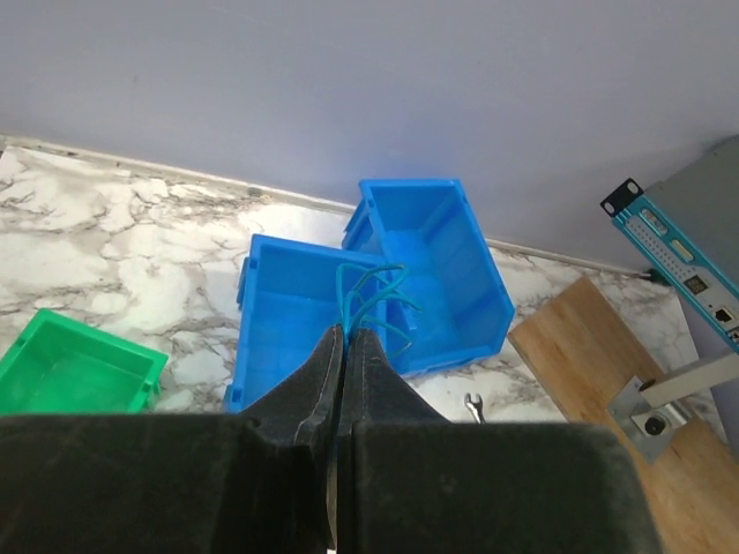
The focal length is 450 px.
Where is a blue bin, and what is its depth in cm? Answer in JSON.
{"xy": [419, 224], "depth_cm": 68.5}
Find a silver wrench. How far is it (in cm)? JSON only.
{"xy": [473, 404], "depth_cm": 60.4}
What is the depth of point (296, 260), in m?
0.50
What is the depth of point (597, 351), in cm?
71.0
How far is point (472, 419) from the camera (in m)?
0.59
